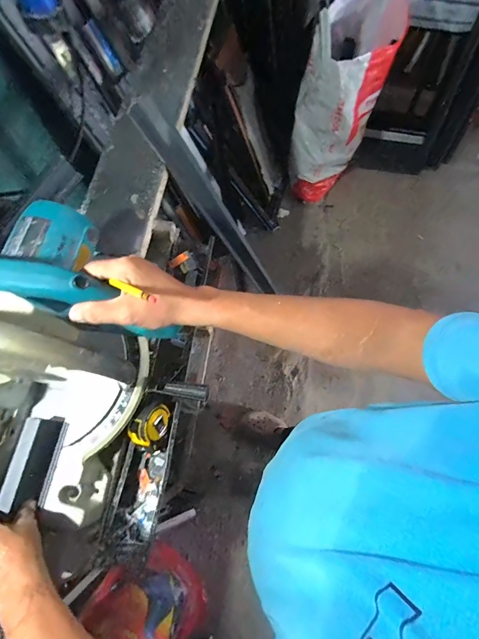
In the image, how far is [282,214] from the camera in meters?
1.703

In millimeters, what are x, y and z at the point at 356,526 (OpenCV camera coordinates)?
(96, 169, 269)

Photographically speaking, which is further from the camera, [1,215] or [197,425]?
[197,425]

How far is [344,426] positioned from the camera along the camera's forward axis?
40.6cm

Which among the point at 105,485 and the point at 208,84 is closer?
the point at 105,485

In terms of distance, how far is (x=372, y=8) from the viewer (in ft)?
3.494

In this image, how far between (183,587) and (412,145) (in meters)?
2.339

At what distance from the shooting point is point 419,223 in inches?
67.98

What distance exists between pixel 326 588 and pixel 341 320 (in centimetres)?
23.6

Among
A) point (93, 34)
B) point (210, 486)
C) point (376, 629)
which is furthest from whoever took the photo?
point (210, 486)

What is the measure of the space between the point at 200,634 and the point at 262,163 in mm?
1928

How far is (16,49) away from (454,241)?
1.940 meters

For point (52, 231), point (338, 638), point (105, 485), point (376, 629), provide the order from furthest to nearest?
point (105, 485), point (52, 231), point (338, 638), point (376, 629)

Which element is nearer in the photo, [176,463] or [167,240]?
[167,240]

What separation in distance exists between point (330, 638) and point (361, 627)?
0.041 meters

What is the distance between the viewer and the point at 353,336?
0.354 metres

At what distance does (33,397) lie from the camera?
0.553 m

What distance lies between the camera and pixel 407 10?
4.125 ft

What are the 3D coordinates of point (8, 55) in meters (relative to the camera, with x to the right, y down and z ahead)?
(-0.563, -0.644, 0.828)

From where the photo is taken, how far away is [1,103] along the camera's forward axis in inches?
34.33

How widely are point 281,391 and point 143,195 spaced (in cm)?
99.3

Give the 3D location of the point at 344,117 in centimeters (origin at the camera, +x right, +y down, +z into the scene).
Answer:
(41.5, -79.6, 128.9)

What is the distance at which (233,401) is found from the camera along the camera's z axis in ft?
4.662
